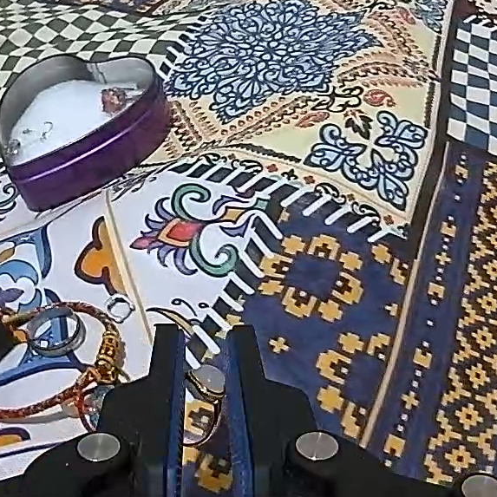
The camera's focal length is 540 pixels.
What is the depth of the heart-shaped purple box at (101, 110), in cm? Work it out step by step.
True size ≈ 9.6 cm
Edge pixels: (2, 152), (162, 86)
Size in pixels = √((162 - 2)² + (152 - 86)²) = 173 px
Depth = focal length · true size / size in pixels = 540 · 9.6 / 173 = 30.0 cm
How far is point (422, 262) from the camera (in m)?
0.214
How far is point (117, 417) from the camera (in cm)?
9.1
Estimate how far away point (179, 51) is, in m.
0.340
